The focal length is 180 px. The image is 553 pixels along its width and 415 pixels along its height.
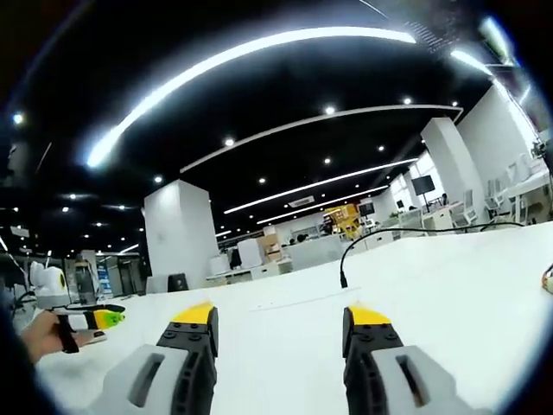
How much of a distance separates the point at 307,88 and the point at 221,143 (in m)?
1.683

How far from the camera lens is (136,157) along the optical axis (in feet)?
7.449

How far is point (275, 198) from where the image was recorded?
5325 millimetres

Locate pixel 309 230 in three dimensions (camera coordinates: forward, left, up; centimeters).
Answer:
(536.7, -89.2, -31.1)

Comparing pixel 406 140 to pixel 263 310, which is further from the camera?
pixel 406 140

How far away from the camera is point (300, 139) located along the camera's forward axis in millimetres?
3319

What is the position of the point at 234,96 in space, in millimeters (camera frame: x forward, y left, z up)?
(1975, 600, 1646)

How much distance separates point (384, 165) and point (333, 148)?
6.354 ft

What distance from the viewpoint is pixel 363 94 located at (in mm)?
2243

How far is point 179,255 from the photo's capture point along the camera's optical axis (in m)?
2.631

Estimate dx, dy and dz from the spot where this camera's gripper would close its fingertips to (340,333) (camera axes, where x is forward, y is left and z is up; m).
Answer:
(0.097, -0.080, -0.114)

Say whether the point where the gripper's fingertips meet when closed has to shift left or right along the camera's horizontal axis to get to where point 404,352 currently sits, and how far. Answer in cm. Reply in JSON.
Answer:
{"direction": "right", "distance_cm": 4.6}

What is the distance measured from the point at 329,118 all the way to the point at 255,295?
320.2cm

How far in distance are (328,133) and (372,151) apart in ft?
5.559

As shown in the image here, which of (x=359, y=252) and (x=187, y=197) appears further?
(x=187, y=197)

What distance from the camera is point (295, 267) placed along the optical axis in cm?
151.9

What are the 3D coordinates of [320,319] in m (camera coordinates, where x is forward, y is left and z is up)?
(0.300, -0.077, -0.186)

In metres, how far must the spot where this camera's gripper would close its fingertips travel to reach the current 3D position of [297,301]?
0.375

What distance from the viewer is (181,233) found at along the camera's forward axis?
268.2 centimetres

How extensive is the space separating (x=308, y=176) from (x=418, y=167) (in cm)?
405.5

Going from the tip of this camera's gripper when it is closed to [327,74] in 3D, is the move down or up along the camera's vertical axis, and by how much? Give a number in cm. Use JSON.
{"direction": "up", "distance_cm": 203.5}

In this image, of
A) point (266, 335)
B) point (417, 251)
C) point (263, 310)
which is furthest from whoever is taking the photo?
point (417, 251)

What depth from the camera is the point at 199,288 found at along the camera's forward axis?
2625mm

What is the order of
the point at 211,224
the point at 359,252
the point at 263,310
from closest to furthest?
the point at 263,310 < the point at 359,252 < the point at 211,224

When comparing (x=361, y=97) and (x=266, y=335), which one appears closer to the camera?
(x=266, y=335)

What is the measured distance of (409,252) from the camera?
1.825 ft

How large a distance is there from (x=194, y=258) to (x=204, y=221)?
0.858m
